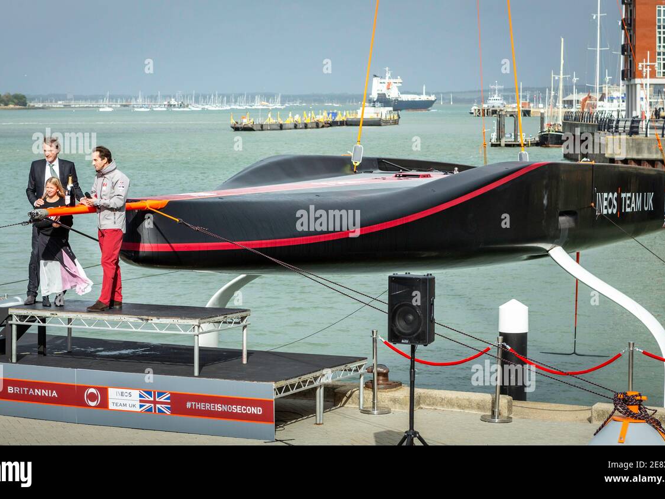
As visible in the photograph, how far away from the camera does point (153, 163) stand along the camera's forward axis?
76.1m

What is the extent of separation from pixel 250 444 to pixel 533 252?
131 inches

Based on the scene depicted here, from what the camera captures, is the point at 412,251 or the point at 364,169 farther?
the point at 364,169

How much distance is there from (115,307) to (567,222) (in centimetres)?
411

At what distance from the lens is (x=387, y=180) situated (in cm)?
1002

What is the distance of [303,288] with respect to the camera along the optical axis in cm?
2420

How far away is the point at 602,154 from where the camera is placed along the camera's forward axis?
1585 inches

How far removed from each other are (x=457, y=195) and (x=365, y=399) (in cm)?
205

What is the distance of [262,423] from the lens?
7.77m

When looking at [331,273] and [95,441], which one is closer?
[95,441]

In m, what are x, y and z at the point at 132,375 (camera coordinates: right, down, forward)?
(-1.59, 1.00, 8.03)

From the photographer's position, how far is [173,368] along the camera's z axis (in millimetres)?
8346

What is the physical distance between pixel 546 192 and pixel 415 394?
7.07ft

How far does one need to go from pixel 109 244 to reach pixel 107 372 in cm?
107

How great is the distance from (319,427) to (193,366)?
1.17m

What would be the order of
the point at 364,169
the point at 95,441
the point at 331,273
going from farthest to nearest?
the point at 364,169, the point at 331,273, the point at 95,441

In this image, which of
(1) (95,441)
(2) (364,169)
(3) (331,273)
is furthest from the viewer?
(2) (364,169)

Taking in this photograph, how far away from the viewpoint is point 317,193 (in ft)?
30.1

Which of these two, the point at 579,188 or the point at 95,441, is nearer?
the point at 95,441

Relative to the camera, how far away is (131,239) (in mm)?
8914

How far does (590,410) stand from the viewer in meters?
8.97

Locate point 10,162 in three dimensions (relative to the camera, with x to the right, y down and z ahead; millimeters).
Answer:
(-23932, -6447, 75020)

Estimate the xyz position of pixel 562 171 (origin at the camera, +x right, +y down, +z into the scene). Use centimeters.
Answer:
(207, -70, 910)
